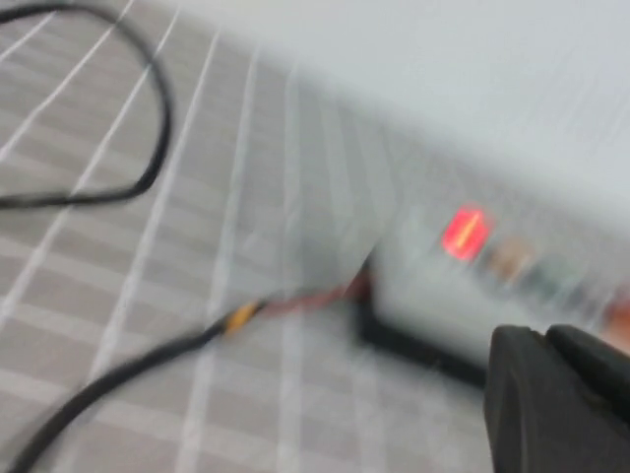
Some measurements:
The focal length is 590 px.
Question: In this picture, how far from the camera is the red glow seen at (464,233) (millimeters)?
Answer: Maybe 366 mm.

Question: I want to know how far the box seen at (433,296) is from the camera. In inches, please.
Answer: Around 13.6 in.

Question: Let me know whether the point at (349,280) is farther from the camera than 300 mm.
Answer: yes

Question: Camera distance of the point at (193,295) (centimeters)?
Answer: That's 35.2 cm.

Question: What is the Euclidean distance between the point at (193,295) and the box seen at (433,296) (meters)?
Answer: Approximately 0.140 m.

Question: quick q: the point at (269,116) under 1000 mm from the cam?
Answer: yes

